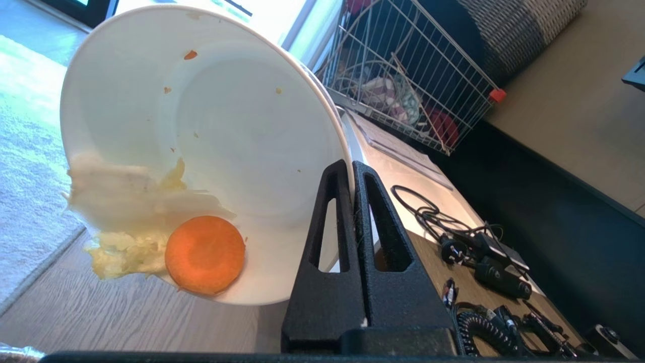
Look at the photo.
Which way, left or right, should the robot turn its wrist to bring the bowl at (x=184, y=88) to the middle of the picture?
Answer: Left.
Looking at a transparency of this image from its reverse side, is the bowl at (x=184, y=88) to the right or left?
Answer: Right.
